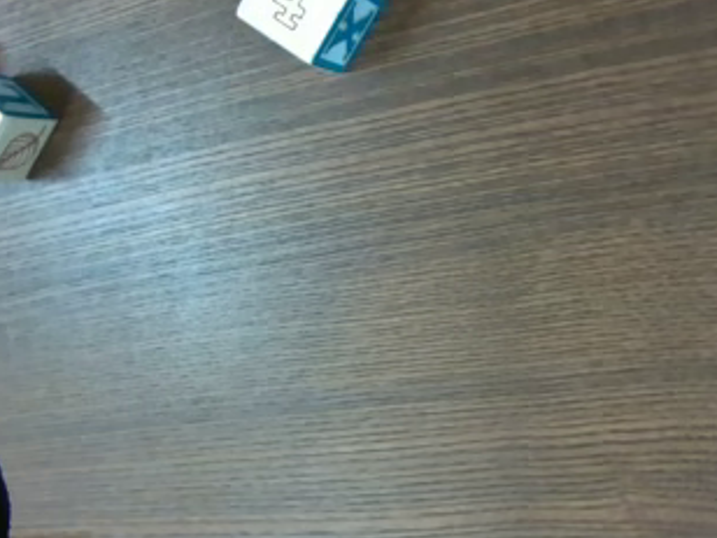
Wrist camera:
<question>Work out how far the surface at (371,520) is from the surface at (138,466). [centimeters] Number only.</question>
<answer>9.7</answer>
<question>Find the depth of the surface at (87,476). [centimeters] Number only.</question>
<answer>31.1</answer>
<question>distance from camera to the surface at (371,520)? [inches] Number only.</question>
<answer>10.8</answer>
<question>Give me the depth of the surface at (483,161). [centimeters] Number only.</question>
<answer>24.5</answer>
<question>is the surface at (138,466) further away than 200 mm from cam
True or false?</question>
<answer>true</answer>
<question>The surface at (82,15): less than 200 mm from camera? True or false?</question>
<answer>false</answer>
